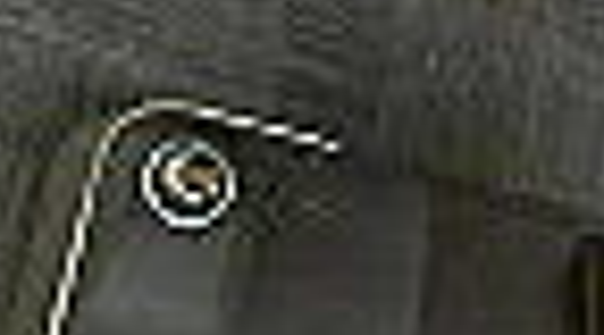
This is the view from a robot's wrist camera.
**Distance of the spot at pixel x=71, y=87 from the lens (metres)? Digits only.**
0.73

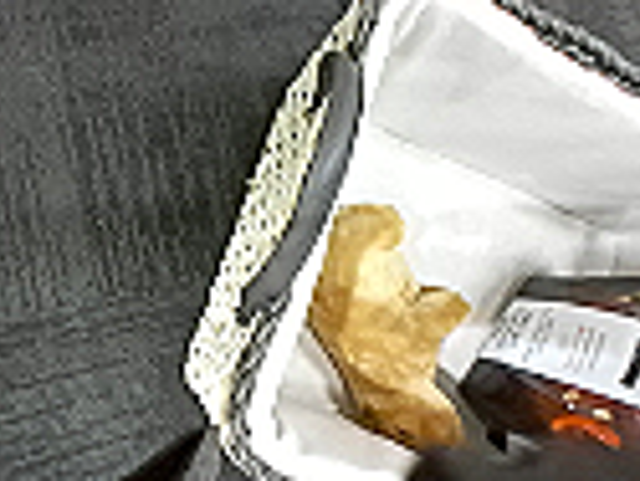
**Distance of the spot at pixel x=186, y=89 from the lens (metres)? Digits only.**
0.39

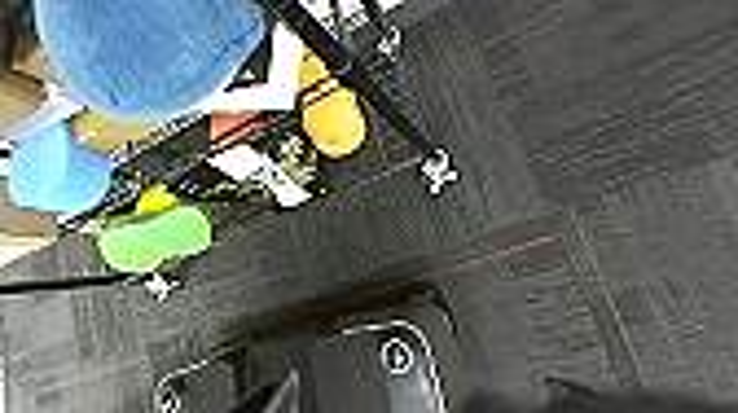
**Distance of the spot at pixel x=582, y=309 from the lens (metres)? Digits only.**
0.79

